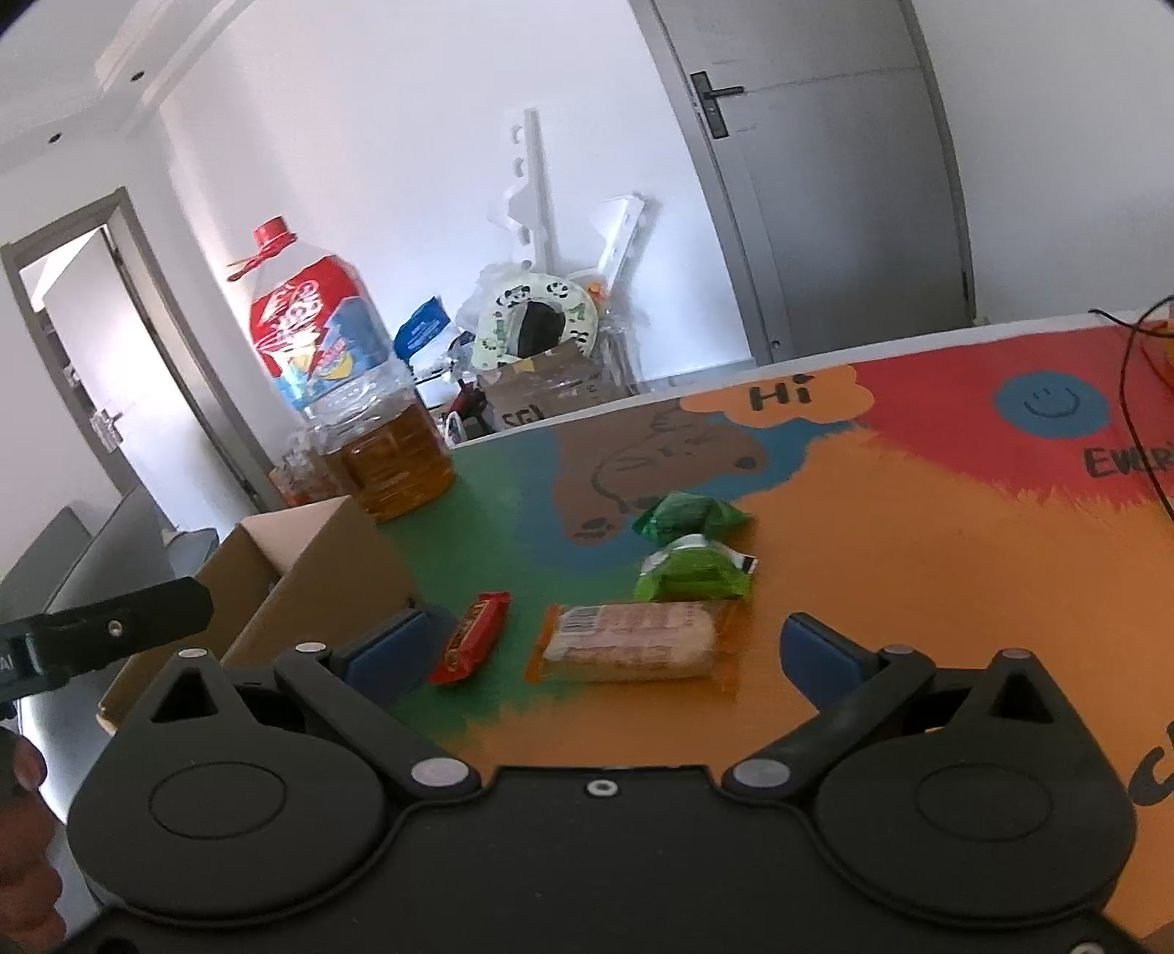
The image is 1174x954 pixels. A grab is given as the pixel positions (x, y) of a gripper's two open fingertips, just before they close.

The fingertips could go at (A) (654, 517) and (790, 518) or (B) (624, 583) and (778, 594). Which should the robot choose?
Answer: B

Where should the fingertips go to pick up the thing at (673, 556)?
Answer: [[633, 578], [750, 631]]

